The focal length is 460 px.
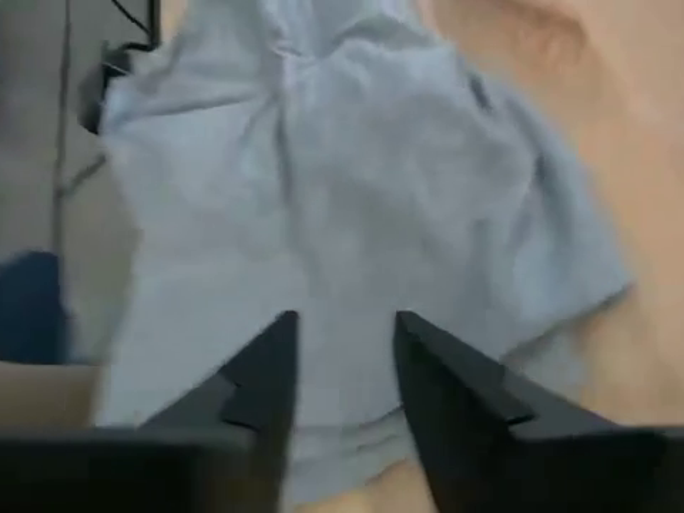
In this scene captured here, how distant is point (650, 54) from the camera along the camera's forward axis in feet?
0.546

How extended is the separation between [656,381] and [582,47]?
122 millimetres

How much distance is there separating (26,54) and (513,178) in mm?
4224

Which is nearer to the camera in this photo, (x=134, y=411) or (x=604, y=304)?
(x=604, y=304)

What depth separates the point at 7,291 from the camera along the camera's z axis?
1.241 meters

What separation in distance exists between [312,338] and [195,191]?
0.102 metres

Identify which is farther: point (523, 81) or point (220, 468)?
point (523, 81)

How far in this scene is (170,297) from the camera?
0.232 m

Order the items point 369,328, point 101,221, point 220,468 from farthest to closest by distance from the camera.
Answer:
point 101,221
point 369,328
point 220,468

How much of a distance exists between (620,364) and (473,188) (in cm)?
7.7

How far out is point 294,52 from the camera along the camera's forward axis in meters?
0.245

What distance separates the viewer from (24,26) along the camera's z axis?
3.465 meters

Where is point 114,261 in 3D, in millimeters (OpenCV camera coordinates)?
(-954, 21, 1890)

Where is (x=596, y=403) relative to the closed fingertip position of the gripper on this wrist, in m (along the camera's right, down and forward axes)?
(0.076, 0.028, 0.040)

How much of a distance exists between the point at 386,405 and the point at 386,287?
4.7cm

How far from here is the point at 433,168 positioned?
0.190 m

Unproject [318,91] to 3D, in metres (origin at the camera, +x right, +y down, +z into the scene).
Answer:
(-0.012, -0.080, 0.225)

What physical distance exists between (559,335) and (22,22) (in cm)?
467.8

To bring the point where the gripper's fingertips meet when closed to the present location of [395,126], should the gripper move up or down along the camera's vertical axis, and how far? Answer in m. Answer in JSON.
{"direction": "up", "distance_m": 0.074}

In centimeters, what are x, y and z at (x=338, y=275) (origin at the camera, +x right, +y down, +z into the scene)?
(-0.2, 0.8, 20.4)

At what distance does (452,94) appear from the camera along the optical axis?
0.629ft

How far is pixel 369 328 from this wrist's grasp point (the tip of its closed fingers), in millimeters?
87

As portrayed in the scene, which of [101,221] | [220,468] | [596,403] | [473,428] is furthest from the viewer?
[101,221]

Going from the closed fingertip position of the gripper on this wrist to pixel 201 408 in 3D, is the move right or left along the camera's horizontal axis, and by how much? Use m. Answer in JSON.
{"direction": "left", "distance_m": 0.023}

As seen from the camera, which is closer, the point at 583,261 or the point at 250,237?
the point at 583,261

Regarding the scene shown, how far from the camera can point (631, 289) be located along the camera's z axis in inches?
6.01

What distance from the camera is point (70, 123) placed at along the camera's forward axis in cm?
255.1
